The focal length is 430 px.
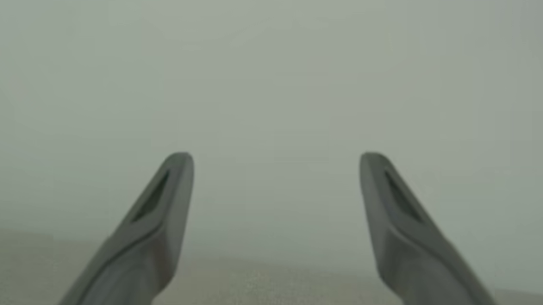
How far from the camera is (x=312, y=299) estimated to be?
0.42 m

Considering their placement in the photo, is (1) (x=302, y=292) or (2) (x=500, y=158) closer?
(1) (x=302, y=292)

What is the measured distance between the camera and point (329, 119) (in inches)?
24.03

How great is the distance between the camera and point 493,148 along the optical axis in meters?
0.59

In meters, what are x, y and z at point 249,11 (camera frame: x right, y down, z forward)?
(-0.032, -0.199, 0.586)

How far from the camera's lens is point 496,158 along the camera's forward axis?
0.59 metres

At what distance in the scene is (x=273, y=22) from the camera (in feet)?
1.92

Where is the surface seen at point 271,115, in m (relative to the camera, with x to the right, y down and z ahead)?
(-0.002, -0.055, 0.622)

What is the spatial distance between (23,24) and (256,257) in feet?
1.71

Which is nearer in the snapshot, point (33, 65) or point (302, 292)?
point (302, 292)

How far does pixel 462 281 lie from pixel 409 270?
1.1 centimetres

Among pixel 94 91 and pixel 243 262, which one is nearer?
pixel 243 262

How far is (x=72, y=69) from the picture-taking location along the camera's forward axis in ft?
2.15

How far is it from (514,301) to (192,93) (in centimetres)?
48.8

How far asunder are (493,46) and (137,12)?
0.50 meters

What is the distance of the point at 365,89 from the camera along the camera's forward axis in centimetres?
59.0

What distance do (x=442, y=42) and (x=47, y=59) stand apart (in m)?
0.59

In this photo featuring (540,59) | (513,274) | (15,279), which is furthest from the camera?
(513,274)

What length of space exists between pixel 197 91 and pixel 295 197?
21.9cm

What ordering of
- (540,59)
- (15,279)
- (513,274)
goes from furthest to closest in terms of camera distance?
1. (513,274)
2. (540,59)
3. (15,279)

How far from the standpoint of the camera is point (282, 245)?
2.230 feet

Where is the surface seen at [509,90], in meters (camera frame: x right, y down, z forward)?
(0.320, -0.085, 0.561)

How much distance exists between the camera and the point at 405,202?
0.298 ft
